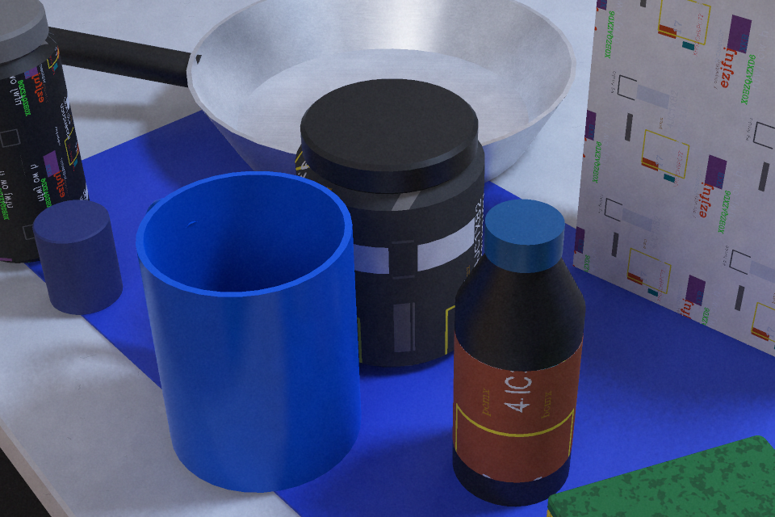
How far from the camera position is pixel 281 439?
500 mm

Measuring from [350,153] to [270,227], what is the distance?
5.2cm

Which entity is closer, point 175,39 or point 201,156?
point 201,156

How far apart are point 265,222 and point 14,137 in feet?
0.511

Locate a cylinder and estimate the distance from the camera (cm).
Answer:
(78, 256), 59.5 cm

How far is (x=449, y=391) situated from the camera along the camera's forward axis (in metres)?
0.566

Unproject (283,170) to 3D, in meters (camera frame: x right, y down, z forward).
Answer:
(-0.059, -0.050, 0.680)

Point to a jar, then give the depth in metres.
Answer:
[401,207], 0.518 metres

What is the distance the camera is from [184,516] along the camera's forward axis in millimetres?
510

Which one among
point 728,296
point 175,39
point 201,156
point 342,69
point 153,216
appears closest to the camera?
point 153,216

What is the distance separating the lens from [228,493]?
0.520 meters

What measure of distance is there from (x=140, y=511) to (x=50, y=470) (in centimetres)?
5.1

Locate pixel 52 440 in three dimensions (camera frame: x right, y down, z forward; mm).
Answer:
(-154, 83, 548)

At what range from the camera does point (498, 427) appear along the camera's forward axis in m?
0.482

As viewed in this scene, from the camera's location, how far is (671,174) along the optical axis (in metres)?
0.568

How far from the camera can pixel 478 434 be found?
1.608 feet

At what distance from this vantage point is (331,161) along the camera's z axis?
51.7cm

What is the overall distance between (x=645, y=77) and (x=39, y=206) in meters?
0.317

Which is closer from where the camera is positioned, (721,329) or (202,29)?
(721,329)
